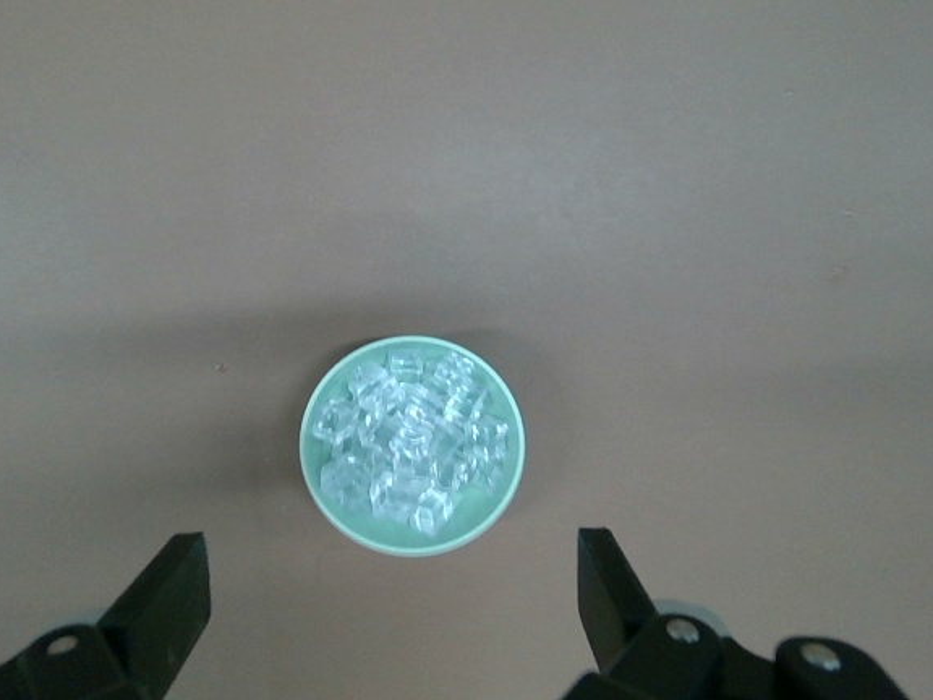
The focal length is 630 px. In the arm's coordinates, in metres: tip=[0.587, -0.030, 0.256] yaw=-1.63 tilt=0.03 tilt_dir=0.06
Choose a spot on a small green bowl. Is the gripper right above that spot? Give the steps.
Small green bowl: at (480, 506)
Going straight down, the gripper lands at: (415, 381)
Gap right in the picture ~ 0.040 m
Gap up in the picture ~ -0.078 m
Picture right, in the arm's axes = (cos(yaw), sin(yaw)) = (cos(-1.63), sin(-1.63)) = (-0.059, -0.998)
Picture up, in the arm's axes = (-sin(yaw), cos(yaw)) = (0.998, -0.059)
Move = gap right * picture right + gap up * picture up = 0.040 * (-0.059, -0.998) + (-0.078) * (0.998, -0.059) = (-0.080, -0.035) m
Target = tip + move = (0.587, -0.030) + (-0.080, -0.035) = (0.507, -0.065) m
Distance to move = sqrt((-0.080)**2 + (-0.035)**2) = 0.087 m
Lined up (within 0.02 m)? 0.087 >= 0.02, so no
